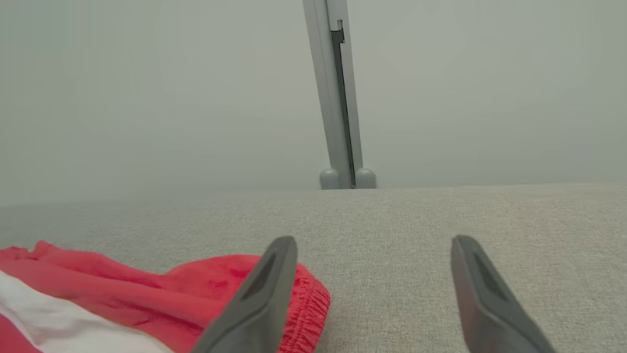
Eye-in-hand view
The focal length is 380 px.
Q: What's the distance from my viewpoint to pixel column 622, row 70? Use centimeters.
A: 55.4 cm
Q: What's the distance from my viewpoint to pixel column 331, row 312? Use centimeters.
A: 25.4 cm
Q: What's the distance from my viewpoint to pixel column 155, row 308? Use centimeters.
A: 20.8 cm
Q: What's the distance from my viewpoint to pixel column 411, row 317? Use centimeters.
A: 23.8 cm
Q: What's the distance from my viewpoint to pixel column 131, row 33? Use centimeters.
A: 73.1 cm
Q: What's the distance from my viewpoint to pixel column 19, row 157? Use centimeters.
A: 92.6 cm
